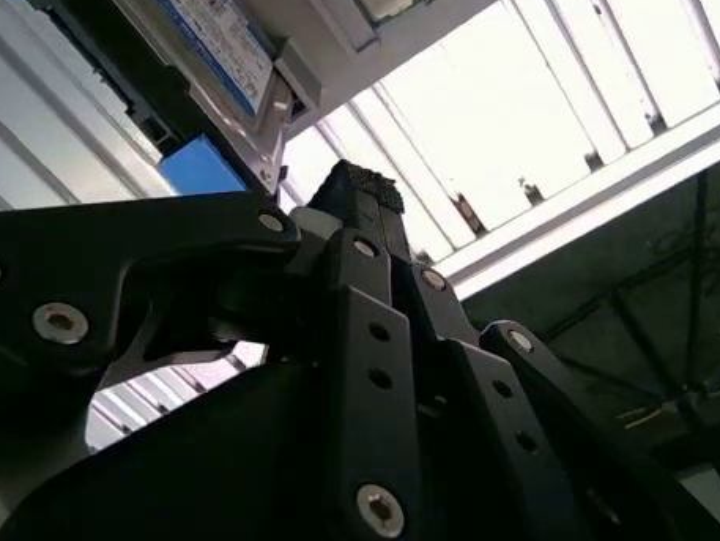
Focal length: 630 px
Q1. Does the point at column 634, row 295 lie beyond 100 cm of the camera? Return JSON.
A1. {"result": true}

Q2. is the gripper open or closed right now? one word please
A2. closed

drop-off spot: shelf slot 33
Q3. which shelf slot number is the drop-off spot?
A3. the drop-off spot is shelf slot 33.

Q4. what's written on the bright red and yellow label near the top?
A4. the label is actually blue and white

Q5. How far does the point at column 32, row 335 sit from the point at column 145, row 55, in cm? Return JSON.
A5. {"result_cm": 14.7}

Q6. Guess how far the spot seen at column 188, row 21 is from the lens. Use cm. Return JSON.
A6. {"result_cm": 22.5}

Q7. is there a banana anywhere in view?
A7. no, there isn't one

